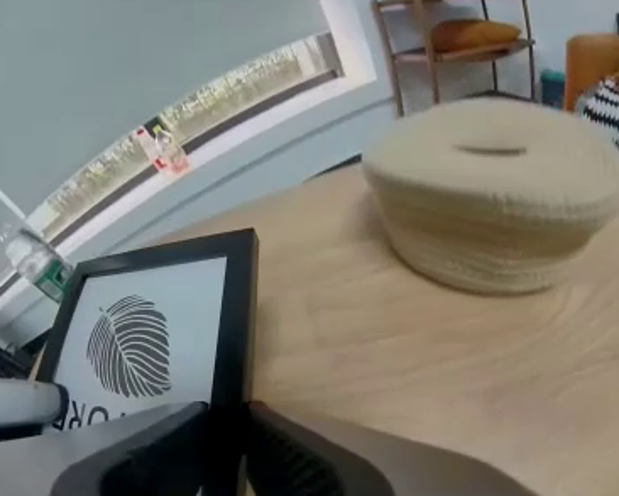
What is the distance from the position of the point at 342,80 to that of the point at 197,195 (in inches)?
37.02

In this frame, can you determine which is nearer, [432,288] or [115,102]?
[432,288]

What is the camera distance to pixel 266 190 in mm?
1154

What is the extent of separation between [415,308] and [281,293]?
128mm

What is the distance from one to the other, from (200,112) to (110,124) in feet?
1.408

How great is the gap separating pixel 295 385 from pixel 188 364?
0.374 feet

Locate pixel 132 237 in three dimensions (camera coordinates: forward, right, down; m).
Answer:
(0.948, -0.765, -0.059)

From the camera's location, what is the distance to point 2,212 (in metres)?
0.723

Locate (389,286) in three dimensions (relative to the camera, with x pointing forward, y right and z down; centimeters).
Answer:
(24.4, 7.5, 3.5)

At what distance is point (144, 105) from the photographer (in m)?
0.894

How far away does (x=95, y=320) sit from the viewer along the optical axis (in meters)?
0.110

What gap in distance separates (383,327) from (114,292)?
206mm

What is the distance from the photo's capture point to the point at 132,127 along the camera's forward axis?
35.69 inches

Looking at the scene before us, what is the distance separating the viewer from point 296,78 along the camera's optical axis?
1.292 m

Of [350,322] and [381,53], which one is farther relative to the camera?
[381,53]

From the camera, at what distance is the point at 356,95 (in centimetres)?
110.5

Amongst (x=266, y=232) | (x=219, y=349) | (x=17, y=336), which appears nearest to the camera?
(x=219, y=349)

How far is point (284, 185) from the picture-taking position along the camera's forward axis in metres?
1.187

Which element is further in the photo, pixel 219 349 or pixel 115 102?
pixel 115 102

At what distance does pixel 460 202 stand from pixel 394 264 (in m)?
0.103

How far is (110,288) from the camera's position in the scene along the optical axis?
0.121m

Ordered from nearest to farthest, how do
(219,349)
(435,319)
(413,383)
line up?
(219,349), (413,383), (435,319)

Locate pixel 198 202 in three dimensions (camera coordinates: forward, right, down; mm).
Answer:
(1029, -465, -207)
